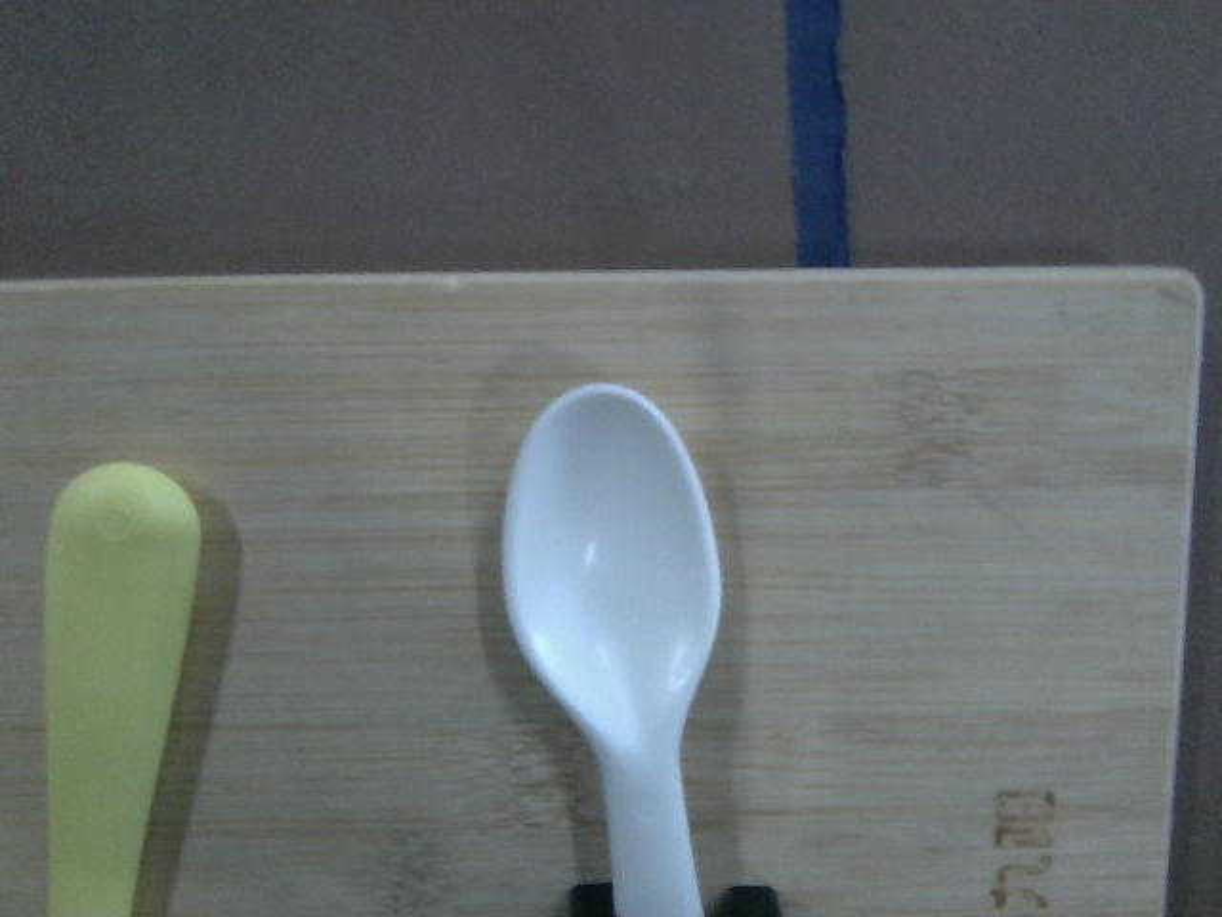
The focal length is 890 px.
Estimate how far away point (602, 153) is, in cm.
14.7
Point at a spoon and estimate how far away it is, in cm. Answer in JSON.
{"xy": [613, 572], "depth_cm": 13.9}
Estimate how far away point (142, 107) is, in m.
0.146
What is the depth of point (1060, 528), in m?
0.145
